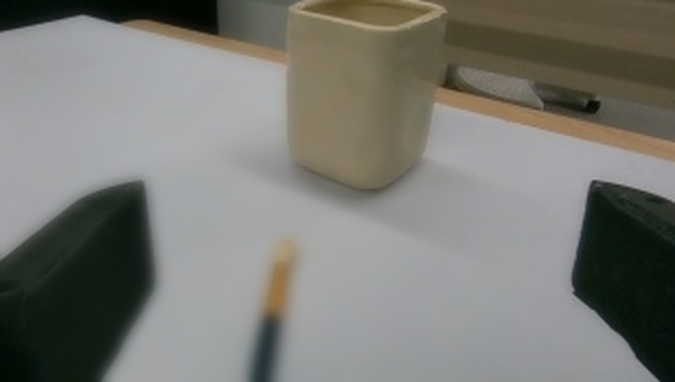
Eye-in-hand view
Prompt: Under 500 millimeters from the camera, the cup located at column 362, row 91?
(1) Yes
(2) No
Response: 1

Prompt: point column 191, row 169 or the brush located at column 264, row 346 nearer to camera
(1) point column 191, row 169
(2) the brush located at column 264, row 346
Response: 2

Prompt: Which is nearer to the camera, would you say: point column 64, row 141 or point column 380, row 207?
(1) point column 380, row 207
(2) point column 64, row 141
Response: 1

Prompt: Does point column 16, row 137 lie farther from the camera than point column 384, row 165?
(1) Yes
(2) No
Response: 1

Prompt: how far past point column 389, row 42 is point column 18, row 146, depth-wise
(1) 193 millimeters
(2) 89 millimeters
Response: 2

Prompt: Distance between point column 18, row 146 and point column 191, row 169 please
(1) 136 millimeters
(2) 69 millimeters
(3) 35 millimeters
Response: 1

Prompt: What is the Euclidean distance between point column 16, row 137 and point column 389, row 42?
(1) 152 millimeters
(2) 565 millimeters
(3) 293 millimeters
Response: 3

